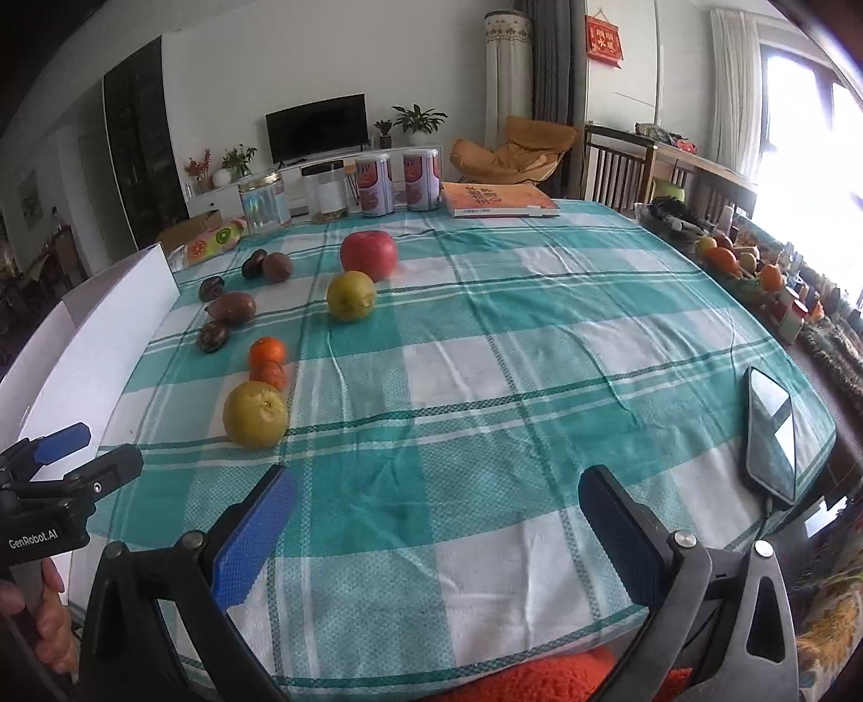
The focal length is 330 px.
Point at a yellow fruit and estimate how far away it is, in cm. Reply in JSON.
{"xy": [351, 296], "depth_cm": 30.1}
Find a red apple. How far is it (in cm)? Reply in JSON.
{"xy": [370, 252], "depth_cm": 35.1}
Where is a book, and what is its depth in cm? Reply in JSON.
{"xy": [465, 198], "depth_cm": 55.8}
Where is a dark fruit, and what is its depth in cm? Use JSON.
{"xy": [253, 267], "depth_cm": 40.7}
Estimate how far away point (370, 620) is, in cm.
13.8
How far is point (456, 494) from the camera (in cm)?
19.4
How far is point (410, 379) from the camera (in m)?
0.266
